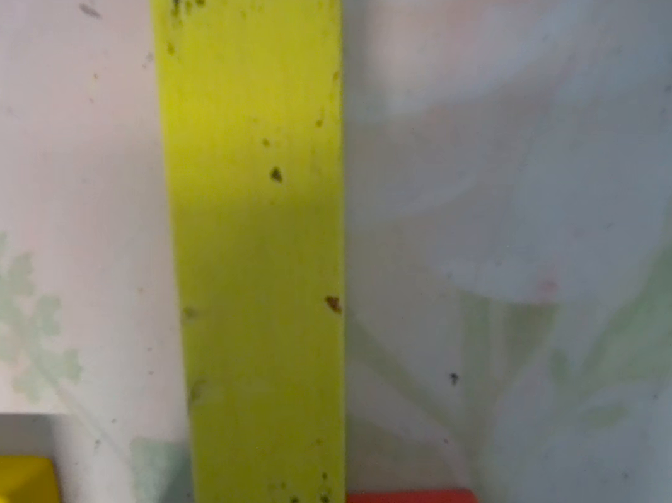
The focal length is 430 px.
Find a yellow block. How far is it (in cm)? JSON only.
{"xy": [246, 23], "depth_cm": 6.4}
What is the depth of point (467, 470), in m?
0.091
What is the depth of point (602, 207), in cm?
7.8
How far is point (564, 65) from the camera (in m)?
0.074
